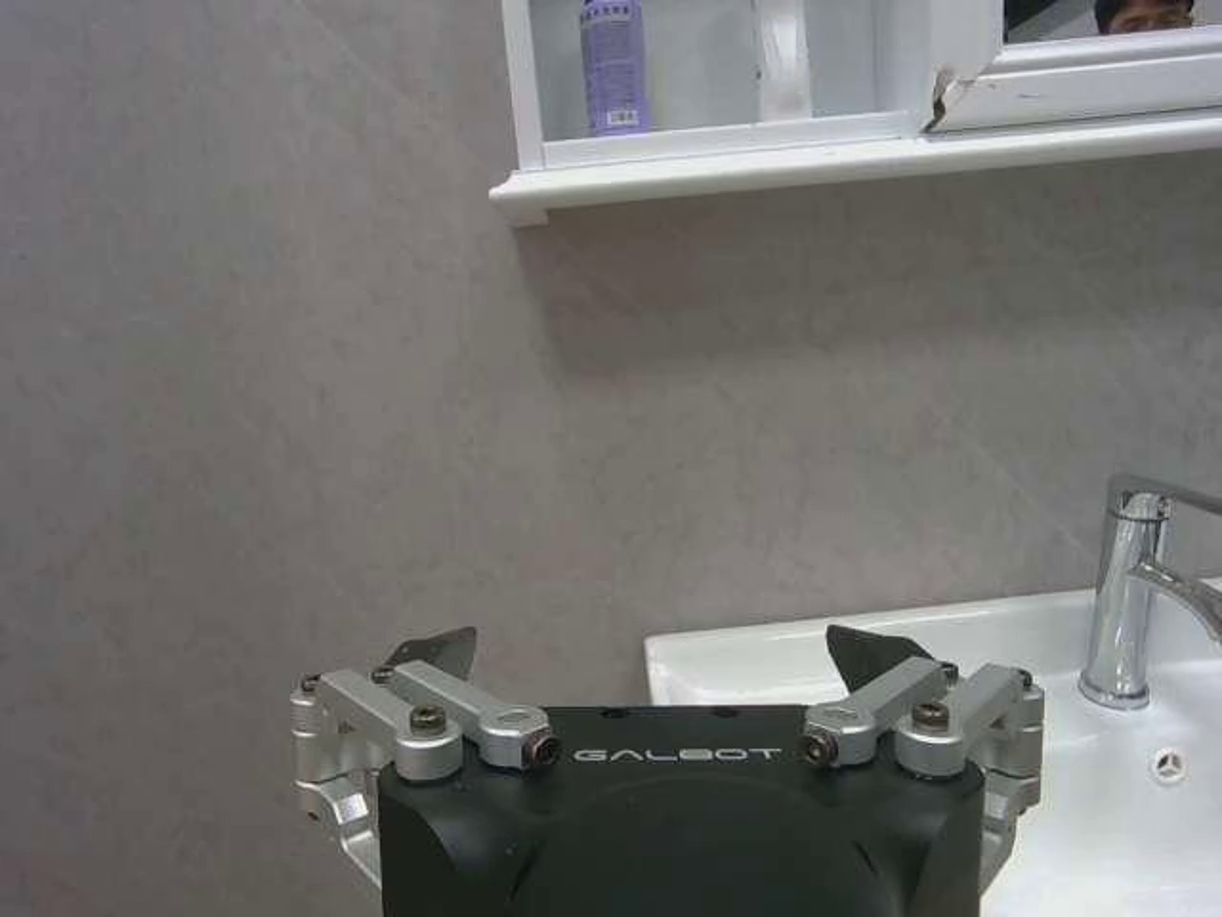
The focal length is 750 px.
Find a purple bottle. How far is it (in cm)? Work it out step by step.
Position in the image: (617, 86)
Edge pixels: (586, 68), (645, 64)
Size in the image = √((645 - 586)² + (68 - 64)²) = 59 px
Real size ≈ 4.1 cm
Distance = focal length · real size / size in the image = 750 · 4.1 / 59 = 52.1 cm
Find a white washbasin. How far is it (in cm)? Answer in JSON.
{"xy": [1121, 839], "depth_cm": 58.6}
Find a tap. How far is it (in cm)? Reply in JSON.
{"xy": [1135, 574], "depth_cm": 59.2}
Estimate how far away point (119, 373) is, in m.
0.629
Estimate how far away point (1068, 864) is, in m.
0.582
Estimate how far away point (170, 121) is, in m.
0.590
